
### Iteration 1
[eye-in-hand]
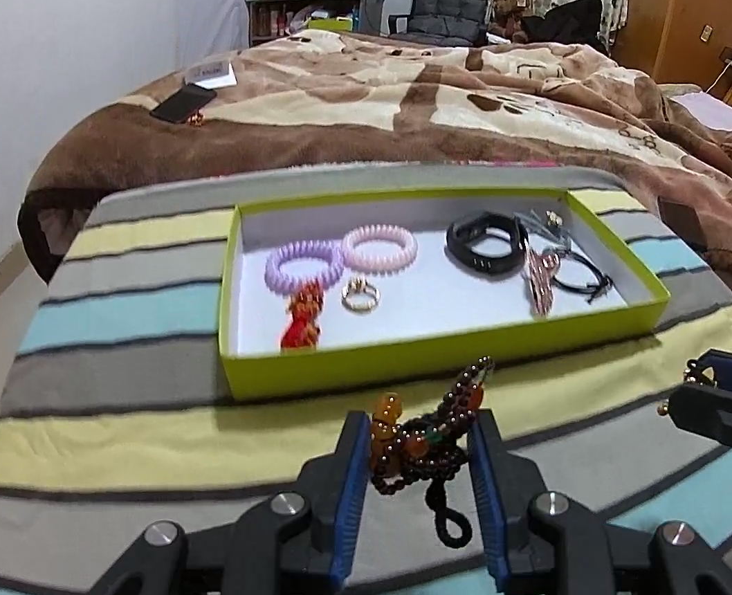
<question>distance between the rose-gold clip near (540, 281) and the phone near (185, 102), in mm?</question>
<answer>Straight line: 786 mm.</answer>

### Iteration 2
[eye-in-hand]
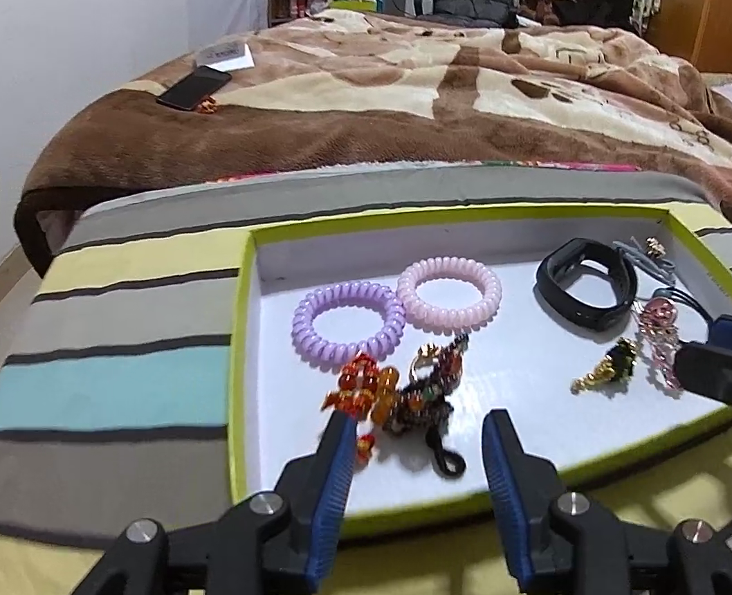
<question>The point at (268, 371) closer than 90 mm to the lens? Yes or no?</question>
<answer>no</answer>
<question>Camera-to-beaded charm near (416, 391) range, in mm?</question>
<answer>157 mm from the camera.</answer>
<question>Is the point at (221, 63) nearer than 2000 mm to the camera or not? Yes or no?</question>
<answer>yes</answer>
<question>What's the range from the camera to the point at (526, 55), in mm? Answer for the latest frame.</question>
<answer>The depth is 993 mm.</answer>
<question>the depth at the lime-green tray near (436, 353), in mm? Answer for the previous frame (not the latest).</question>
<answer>Estimated at 213 mm.</answer>
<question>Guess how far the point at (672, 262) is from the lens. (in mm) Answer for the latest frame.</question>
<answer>It's roughly 244 mm from the lens.</answer>
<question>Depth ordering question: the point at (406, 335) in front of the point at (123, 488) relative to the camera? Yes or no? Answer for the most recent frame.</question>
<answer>no</answer>
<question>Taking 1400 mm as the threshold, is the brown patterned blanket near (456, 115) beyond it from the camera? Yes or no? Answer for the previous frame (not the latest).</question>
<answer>no</answer>
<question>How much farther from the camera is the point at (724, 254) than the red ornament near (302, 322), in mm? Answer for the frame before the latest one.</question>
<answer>My estimate is 237 mm.</answer>
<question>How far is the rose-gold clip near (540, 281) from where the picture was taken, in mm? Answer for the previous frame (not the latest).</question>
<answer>281 mm.</answer>
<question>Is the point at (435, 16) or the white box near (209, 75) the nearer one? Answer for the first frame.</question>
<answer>I'd say the white box near (209, 75).</answer>
